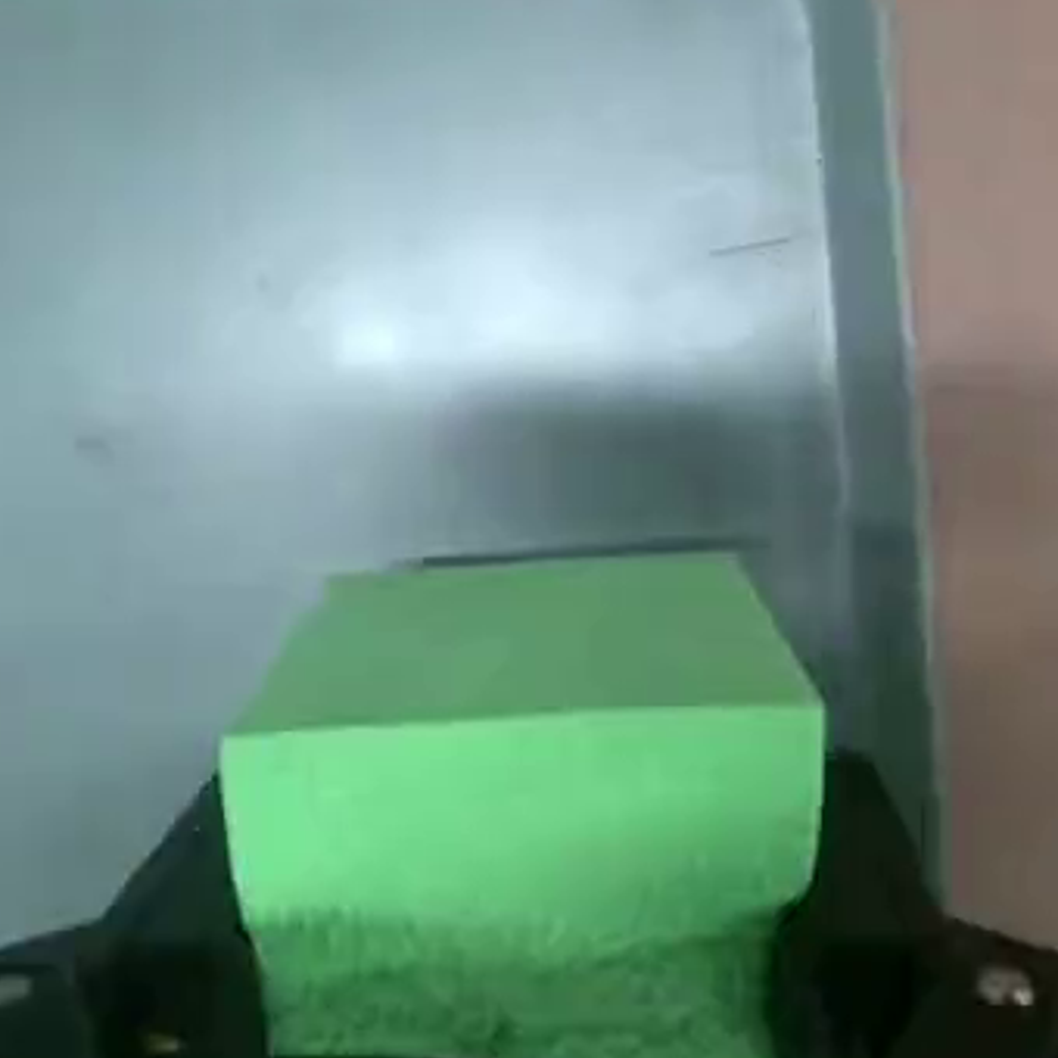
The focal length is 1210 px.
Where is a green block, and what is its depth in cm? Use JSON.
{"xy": [521, 788], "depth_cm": 10.9}
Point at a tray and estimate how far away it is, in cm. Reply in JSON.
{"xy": [147, 244], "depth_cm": 20.5}
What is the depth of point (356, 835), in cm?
10.8
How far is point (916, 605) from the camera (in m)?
0.199
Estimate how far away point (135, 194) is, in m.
0.204
